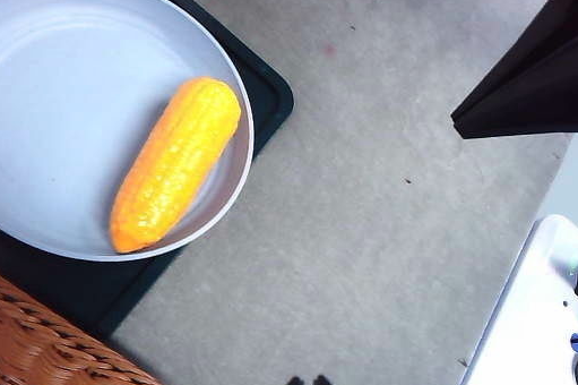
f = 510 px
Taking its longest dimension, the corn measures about 13.7 cm.
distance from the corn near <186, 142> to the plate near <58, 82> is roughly 10.7 cm
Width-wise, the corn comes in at 4.4 cm.
